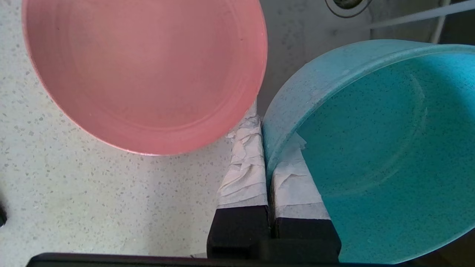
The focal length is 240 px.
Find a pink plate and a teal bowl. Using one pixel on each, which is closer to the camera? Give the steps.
Pink plate: at (144, 74), depth ≈ 23.8 cm
Teal bowl: at (371, 148), depth ≈ 17.0 cm
Depths: 17.0 < 23.8
Closer to the camera: teal bowl
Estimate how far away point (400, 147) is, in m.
0.169
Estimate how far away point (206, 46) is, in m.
0.241
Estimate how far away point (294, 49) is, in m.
0.490
